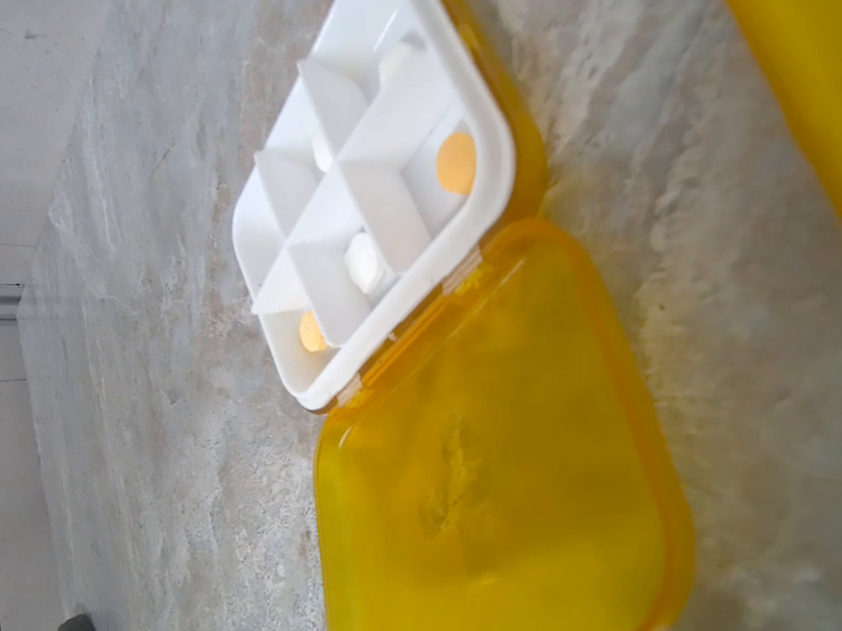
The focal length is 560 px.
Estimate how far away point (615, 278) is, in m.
0.11
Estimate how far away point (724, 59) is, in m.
0.09
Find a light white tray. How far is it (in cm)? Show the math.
Location: (351, 116)
Edges: (275, 365), (458, 32)
Size in pixels = √((458 - 275)² + (365 - 32)²) = 380 px
Physical size ≈ 9.8 cm
Distance from the camera = focal length × physical size / size in pixels = 560 × 9.8 / 380 = 14.4 cm
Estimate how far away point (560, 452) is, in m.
0.12
